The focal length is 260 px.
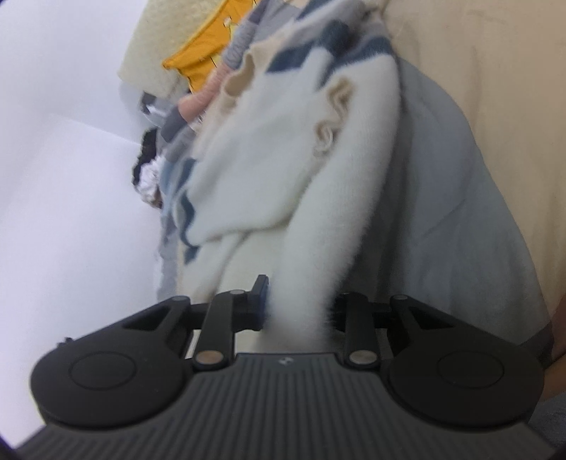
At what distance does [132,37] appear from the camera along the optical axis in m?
0.892

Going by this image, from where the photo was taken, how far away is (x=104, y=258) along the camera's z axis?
1076 millimetres

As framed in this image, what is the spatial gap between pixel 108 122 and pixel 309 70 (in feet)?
5.756

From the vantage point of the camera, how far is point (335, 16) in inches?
8.03

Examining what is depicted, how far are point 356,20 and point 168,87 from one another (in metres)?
1.294

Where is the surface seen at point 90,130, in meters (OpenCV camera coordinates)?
(-1.342, -0.602, 1.317)

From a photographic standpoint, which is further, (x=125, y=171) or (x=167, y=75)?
(x=125, y=171)

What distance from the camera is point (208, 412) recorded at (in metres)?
0.037

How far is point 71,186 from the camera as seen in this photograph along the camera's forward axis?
43.07 inches

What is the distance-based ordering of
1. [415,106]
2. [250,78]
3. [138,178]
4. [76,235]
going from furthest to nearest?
[138,178]
[76,235]
[250,78]
[415,106]

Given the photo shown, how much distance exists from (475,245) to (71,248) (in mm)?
1470

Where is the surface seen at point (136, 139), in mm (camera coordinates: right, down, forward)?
(-1053, -548, 1533)

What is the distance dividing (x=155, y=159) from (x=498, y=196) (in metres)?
1.491

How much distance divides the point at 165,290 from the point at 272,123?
21.05 inches

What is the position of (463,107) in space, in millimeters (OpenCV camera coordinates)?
(113, -72, 129)

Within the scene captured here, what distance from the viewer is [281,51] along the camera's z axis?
29.2 centimetres

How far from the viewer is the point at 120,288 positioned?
3.495 ft

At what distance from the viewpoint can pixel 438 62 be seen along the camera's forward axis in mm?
148

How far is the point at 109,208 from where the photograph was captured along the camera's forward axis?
1212 millimetres

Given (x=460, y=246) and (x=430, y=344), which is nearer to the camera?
(x=430, y=344)

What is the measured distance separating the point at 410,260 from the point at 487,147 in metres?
0.082

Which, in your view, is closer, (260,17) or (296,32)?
(296,32)

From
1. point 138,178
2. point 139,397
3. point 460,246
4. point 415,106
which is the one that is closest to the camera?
point 139,397
